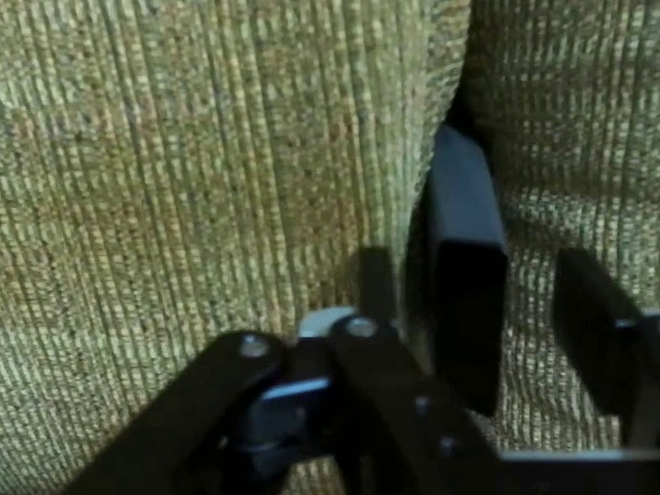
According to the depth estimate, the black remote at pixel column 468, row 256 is 15.8cm from the camera.
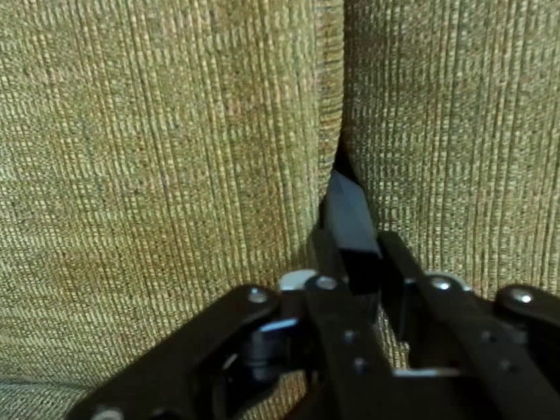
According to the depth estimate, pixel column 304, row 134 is 19.3cm from the camera.
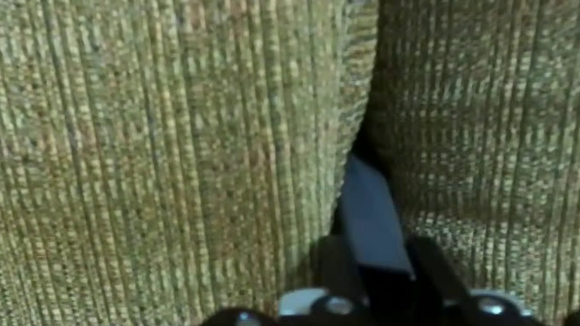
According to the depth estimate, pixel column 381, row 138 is 21.6cm from the camera.
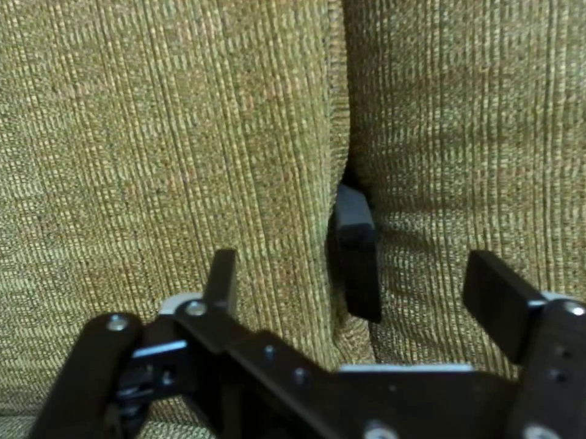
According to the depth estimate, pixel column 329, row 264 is 20.9cm from the camera.
